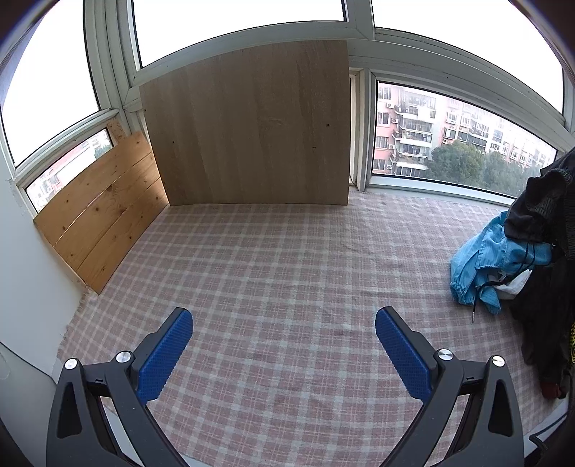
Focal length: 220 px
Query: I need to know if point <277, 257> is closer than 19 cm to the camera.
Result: Nope
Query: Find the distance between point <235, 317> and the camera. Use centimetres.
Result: The depth is 36.0 cm.
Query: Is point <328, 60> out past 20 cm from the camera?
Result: Yep
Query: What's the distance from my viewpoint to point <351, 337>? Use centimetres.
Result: Depth: 31.3 cm.
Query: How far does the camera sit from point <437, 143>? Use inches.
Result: Around 19.2 in.
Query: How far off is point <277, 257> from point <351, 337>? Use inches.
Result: I get 8.5 in.
